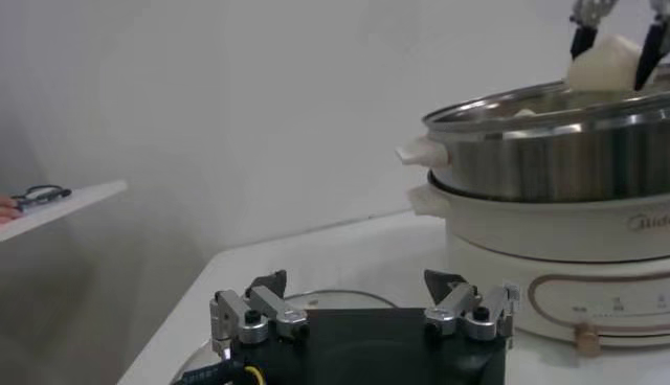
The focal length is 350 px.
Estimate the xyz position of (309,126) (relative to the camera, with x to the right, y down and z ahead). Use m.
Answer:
(-0.053, -0.147, 0.705)

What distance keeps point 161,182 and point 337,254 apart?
0.42 meters

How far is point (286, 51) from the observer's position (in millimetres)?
666

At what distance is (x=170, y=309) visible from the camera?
82.1cm

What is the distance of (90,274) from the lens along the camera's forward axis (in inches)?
31.26

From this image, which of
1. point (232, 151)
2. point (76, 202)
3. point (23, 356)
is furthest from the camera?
point (23, 356)

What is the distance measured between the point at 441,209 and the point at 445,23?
45.8 cm

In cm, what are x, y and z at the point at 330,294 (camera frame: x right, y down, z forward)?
(-0.7, 13.7, 49.4)

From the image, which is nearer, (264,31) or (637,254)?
(637,254)

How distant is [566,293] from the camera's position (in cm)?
29.1

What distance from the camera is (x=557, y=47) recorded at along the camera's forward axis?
2.150 feet

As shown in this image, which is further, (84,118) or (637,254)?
(84,118)

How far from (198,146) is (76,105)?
0.25 m

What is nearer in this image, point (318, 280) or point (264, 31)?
point (318, 280)

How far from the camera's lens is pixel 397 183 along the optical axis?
739 millimetres

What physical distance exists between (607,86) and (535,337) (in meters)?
0.28

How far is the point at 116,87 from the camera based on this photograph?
2.239 ft

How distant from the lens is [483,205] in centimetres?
31.4

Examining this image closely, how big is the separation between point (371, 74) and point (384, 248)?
33.9 cm

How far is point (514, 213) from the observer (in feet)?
0.97

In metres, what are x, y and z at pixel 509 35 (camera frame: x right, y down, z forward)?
(0.332, -0.311, 0.653)

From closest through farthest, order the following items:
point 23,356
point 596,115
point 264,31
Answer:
point 596,115
point 264,31
point 23,356

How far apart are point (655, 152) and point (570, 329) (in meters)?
0.16
